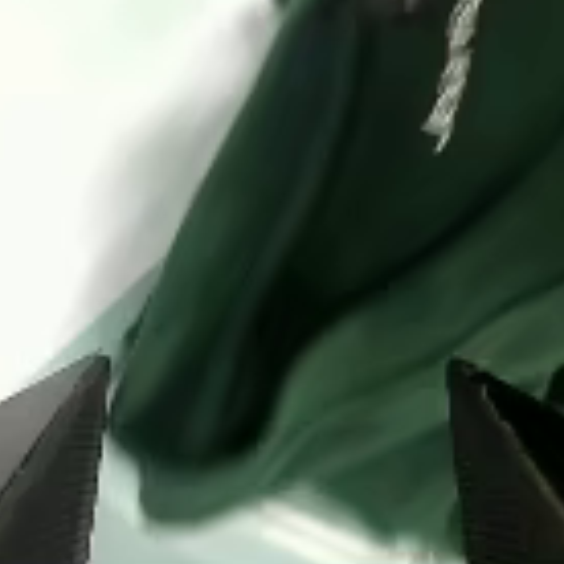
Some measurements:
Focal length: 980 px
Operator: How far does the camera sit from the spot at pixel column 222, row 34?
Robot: roughly 8.3 in
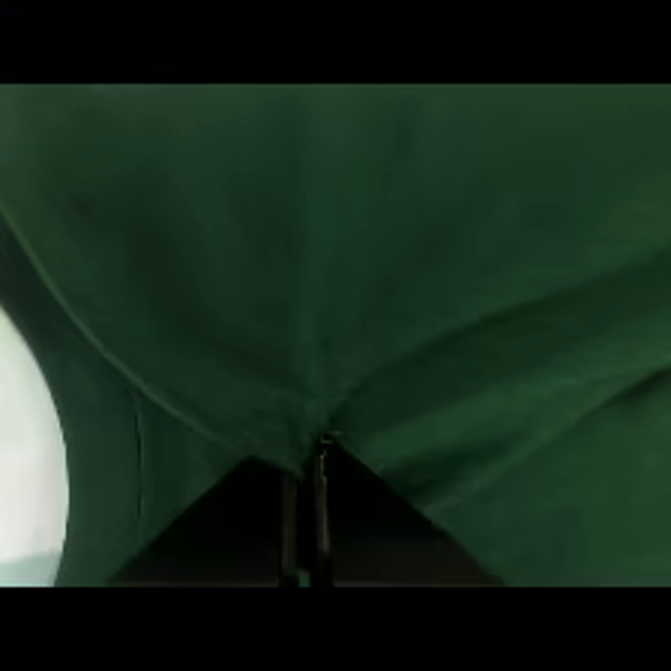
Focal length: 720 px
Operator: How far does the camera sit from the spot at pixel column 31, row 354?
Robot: roughly 8.1 in
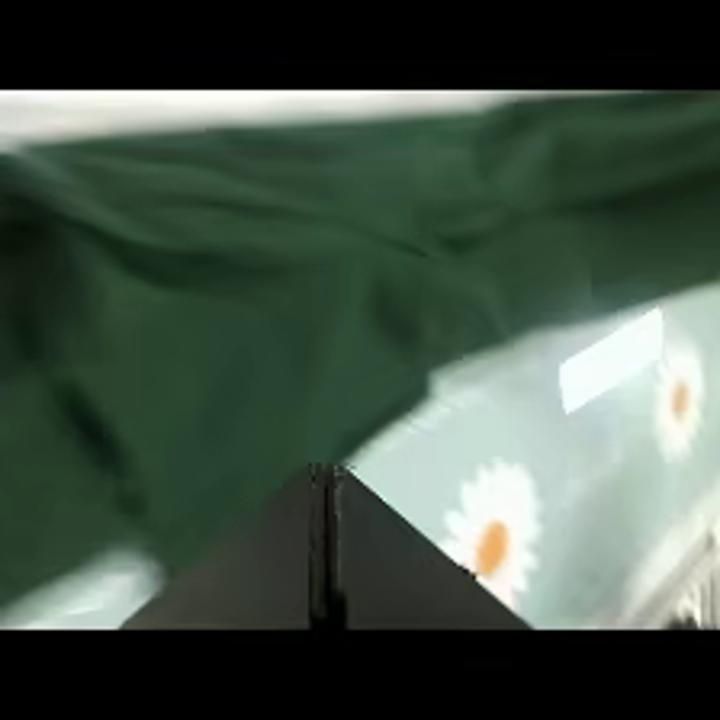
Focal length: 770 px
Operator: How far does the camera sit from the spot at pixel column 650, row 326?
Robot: roughly 24.7 in
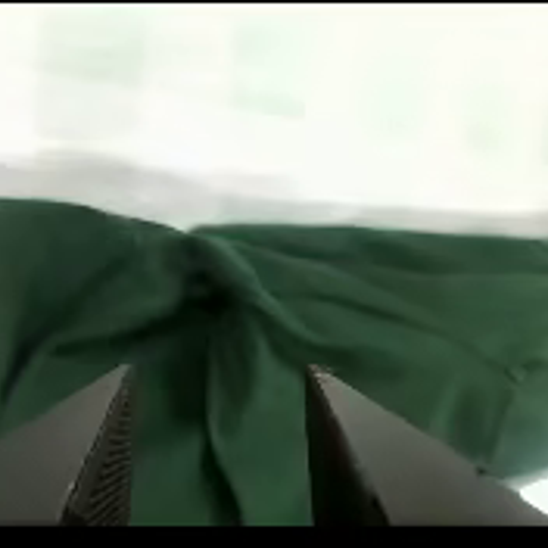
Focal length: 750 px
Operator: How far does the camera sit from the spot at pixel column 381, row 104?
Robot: roughly 13.5 in
